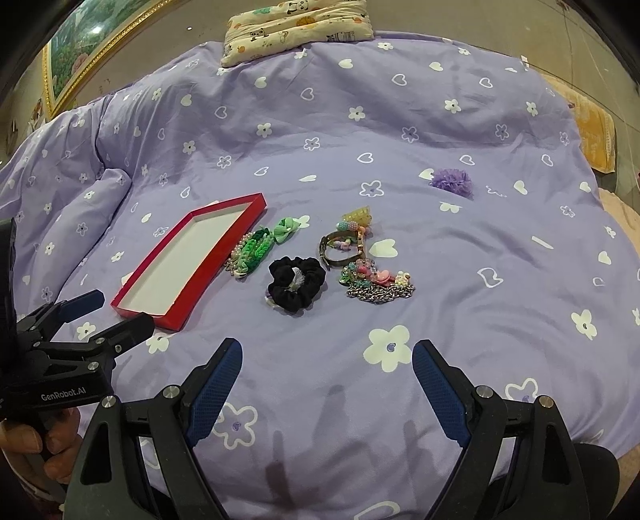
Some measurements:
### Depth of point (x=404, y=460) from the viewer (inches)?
approx. 5.0in

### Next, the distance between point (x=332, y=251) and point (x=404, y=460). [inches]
approx. 9.9in

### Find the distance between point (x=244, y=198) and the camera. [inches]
approx. 17.2in

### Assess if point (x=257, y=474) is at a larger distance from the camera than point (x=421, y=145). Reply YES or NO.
NO

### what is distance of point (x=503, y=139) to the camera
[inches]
approx. 16.2in

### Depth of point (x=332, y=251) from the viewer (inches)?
approx. 12.5in

